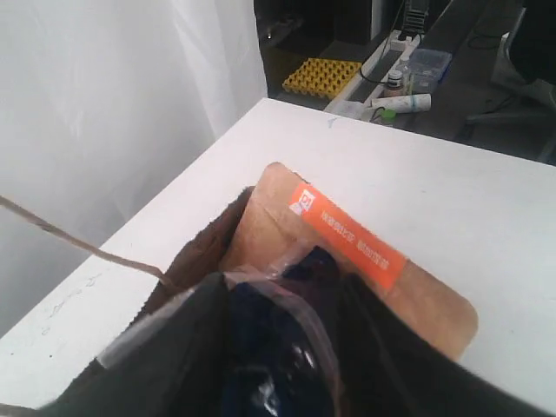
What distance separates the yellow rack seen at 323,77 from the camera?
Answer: about 238.3 centimeters
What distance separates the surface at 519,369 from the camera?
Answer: about 40.6 centimeters
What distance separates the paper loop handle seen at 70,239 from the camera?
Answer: about 61.6 centimeters
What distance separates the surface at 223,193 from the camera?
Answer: about 65.4 centimeters
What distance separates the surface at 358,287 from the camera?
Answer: about 10.5 centimeters
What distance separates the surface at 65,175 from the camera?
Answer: about 59.7 centimeters
